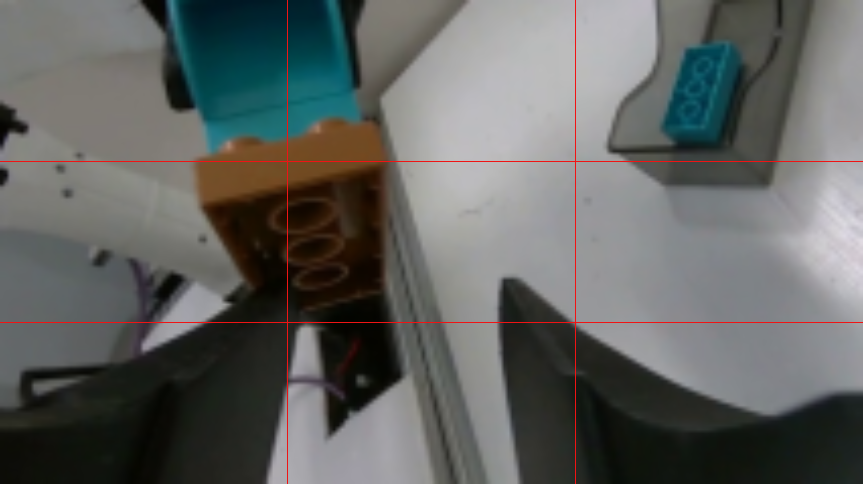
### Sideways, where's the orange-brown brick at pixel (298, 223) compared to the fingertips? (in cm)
1.7 cm to the left

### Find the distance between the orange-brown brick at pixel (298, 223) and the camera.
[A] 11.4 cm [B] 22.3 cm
A

